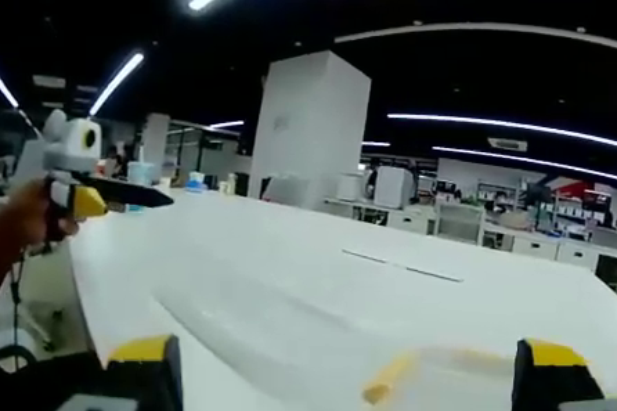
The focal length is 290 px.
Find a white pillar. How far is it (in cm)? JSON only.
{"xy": [316, 101], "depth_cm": 331.8}
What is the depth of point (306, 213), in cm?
140.7
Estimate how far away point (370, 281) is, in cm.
51.1
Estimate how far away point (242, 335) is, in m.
0.265
